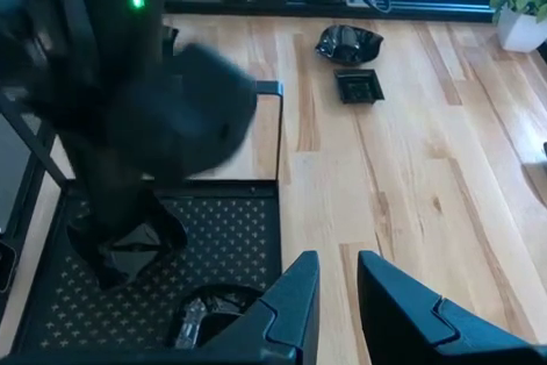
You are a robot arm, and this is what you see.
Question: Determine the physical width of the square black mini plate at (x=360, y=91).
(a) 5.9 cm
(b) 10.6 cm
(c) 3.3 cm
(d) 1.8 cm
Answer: (a)

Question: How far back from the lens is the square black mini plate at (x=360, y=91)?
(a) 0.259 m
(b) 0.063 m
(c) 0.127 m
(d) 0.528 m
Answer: (d)

